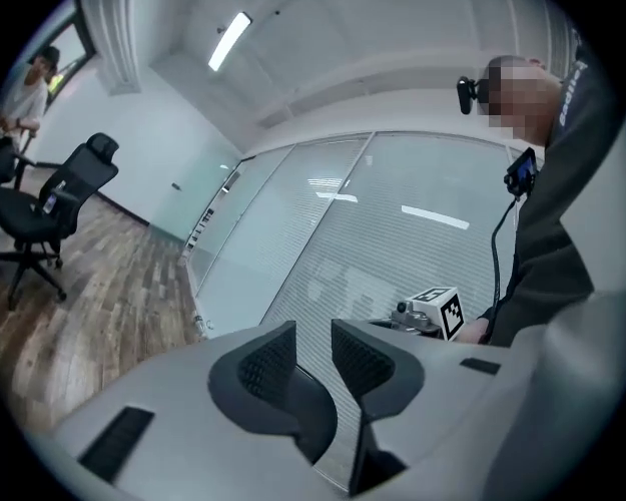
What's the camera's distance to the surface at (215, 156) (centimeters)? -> The depth is 274.2 centimeters.
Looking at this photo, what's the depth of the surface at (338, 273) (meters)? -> Around 0.868 meters.
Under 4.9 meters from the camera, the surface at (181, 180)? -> Yep.
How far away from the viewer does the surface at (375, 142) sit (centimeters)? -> The depth is 119.5 centimeters.
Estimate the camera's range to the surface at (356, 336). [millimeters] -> About 92 millimeters.
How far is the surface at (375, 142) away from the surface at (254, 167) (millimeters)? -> Best guess: 2076 millimeters.
